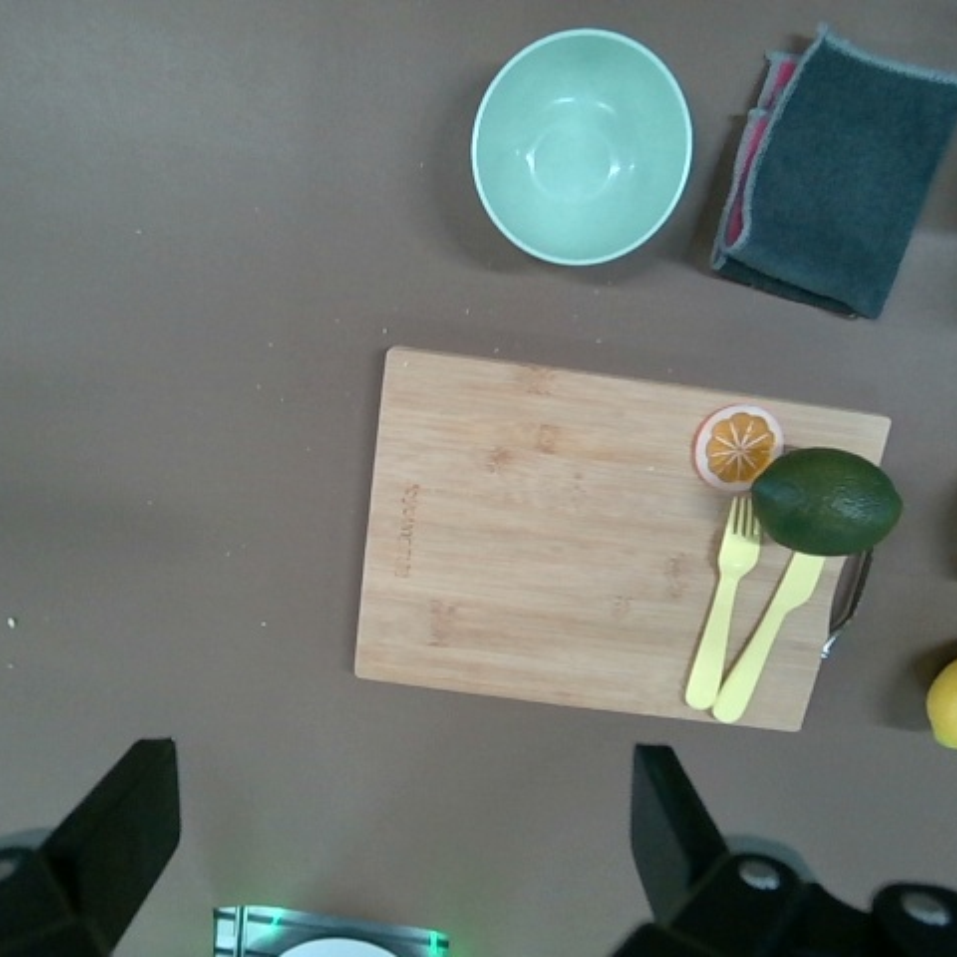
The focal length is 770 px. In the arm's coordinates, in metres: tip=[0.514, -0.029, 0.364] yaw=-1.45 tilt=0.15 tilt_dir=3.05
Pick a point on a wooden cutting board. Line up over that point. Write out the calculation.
Wooden cutting board: pixel (545, 529)
Where the gripper would land: (457, 434)
Offset right in the image ~ 0.058 m
Offset up in the image ~ -0.067 m
Image right, in the arm's axes = (cos(yaw), sin(yaw)) = (cos(-1.45), sin(-1.45)) = (0.121, -0.993)
Image up, in the arm's axes = (-sin(yaw), cos(yaw)) = (0.993, 0.121)
Move = offset right * image right + offset up * image up = 0.058 * (0.121, -0.993) + (-0.067) * (0.993, 0.121) = (-0.060, -0.066) m
Target = tip + move = (0.514, -0.029) + (-0.060, -0.066) = (0.454, -0.095) m
Length of the move = sqrt((-0.060)**2 + (-0.066)**2) = 0.089 m
Already lined up (within 0.02 m)? 0.089 >= 0.02, so no
